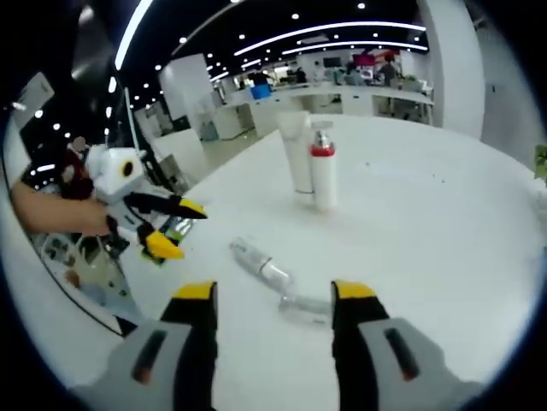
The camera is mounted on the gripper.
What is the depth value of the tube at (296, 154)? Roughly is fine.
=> 30 centimeters
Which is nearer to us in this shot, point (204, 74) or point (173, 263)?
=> point (173, 263)
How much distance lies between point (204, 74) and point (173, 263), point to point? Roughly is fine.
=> 508 centimeters
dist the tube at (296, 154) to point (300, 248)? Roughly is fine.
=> 16 centimeters
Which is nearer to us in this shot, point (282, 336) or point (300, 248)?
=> point (282, 336)
